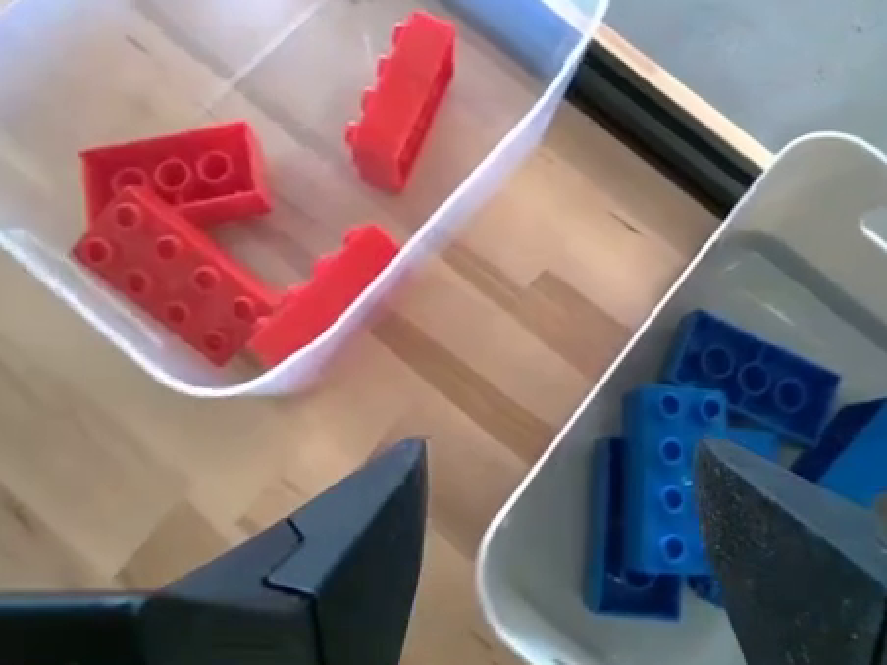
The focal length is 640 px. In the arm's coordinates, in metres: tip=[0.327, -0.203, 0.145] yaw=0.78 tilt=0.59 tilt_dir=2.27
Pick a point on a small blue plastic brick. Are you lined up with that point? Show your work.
Small blue plastic brick: pixel (780, 389)
Spot straight below the gripper: (522, 483)
Error right in the picture ~ 0.106 m
Error up in the picture ~ 0.039 m
Picture right, in the arm's axes = (cos(yaw), sin(yaw)) = (cos(0.78), sin(0.78)) = (0.711, 0.703)
Picture up, in the arm's axes = (-sin(yaw), cos(yaw)) = (-0.703, 0.711)
Move = error right * picture right + error up * picture up = 0.106 * (0.711, 0.703) + 0.039 * (-0.703, 0.711) = (0.048, 0.102) m
Goal = tip + move = (0.327, -0.203) + (0.048, 0.102) = (0.375, -0.101) m
Length of the move = sqrt(0.048**2 + 0.102**2) = 0.113 m
Lined up (within 0.02 m)? 0.113 >= 0.02, so no
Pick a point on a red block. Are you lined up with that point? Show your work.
Red block: pixel (201, 165)
Spot straight below the gripper: (522, 483)
Error right in the picture ~ -0.123 m
Error up in the picture ~ 0.120 m
Picture right, in the arm's axes = (cos(yaw), sin(yaw)) = (cos(0.78), sin(0.78)) = (0.711, 0.703)
Picture up, in the arm's axes = (-sin(yaw), cos(yaw)) = (-0.703, 0.711)
Move = error right * picture right + error up * picture up = -0.123 * (0.711, 0.703) + 0.120 * (-0.703, 0.711) = (-0.172, -0.001) m
Goal = tip + move = (0.327, -0.203) + (-0.172, -0.001) = (0.155, -0.204) m
Length of the move = sqrt((-0.172)**2 + (-0.001)**2) = 0.172 m
Lined up (within 0.02 m)? 0.172 >= 0.02, so no
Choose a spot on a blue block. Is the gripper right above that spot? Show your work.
Blue block: pixel (876, 432)
Spot straight below the gripper: (522, 483)
Error right in the picture ~ 0.136 m
Error up in the picture ~ 0.021 m
Picture right, in the arm's axes = (cos(yaw), sin(yaw)) = (cos(0.78), sin(0.78)) = (0.711, 0.703)
Picture up, in the arm's axes = (-sin(yaw), cos(yaw)) = (-0.703, 0.711)
Move = error right * picture right + error up * picture up = 0.136 * (0.711, 0.703) + 0.021 * (-0.703, 0.711) = (0.082, 0.111) m
Goal = tip + move = (0.327, -0.203) + (0.082, 0.111) = (0.409, -0.092) m
Length of the move = sqrt(0.082**2 + 0.111**2) = 0.138 m
Lined up (within 0.02 m)? 0.138 >= 0.02, so no
